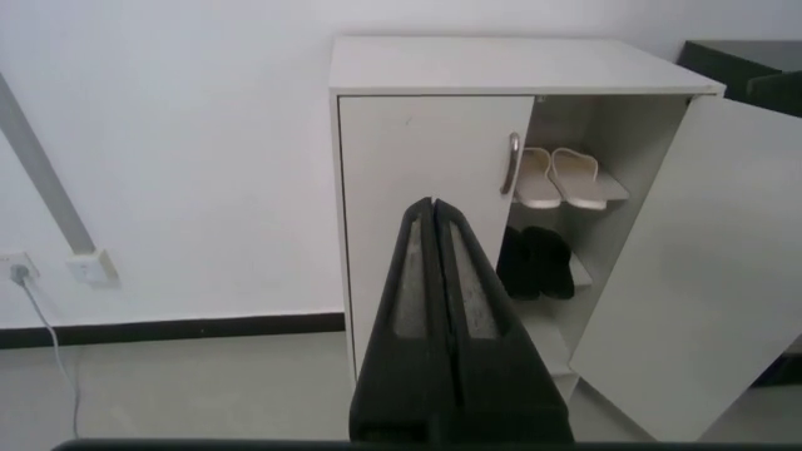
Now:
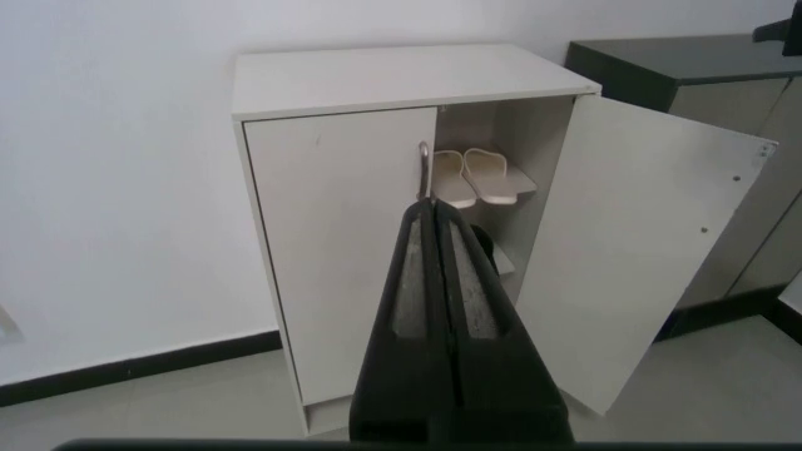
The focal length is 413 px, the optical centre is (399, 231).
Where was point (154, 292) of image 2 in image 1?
[233, 259]
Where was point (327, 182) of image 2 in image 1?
[412, 165]
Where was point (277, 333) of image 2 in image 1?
[342, 315]
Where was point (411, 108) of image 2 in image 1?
[507, 95]
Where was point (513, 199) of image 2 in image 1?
[602, 205]
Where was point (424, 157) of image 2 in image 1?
[513, 149]
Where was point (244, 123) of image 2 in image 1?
[340, 97]
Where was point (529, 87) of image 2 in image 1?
[639, 82]
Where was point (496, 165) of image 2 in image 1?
[586, 168]
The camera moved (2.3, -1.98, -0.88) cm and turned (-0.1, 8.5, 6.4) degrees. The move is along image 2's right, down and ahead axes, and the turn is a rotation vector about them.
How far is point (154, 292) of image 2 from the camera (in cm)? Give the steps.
Match in image 1: (233, 259)
Lens distortion: small
Corrected for the turn = (233, 259) rotated by (0.1, -8.5, -6.4) degrees = (161, 284)
Disparity in y = 284 - 292 = -8 px, too small to triangulate
Depth ~ 93.5 cm
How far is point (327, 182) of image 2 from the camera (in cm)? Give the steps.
Match in image 1: (412, 165)
Lens distortion: small
Corrected for the turn = (412, 165) rotated by (0.1, -8.5, -6.4) degrees = (343, 166)
Disparity in x = 343 - 327 = 16 px
Pixels from centre = 343 - 399 = -56 px
Depth = (focal length * move right - pixels from centre * move ahead) / disparity = (413 * 2.3 - (-56) * (-0.88)) / 16 = (949.9 - 49.28) / 16 = 900.62 / 16 = 56.3 cm
